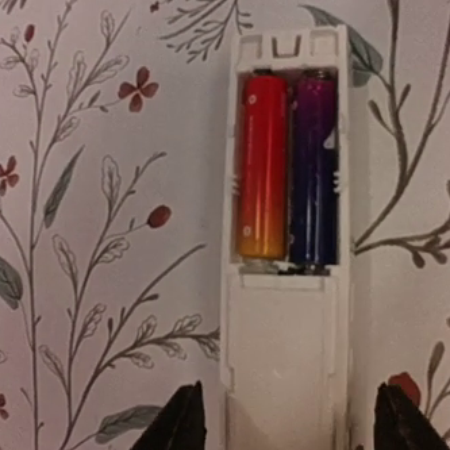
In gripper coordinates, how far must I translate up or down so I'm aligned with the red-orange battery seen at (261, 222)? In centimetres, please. It's 3.3 centimetres up.
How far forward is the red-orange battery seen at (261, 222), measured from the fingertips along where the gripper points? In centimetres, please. Looks like 2.5 centimetres.
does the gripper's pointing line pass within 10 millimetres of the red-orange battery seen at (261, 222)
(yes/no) No
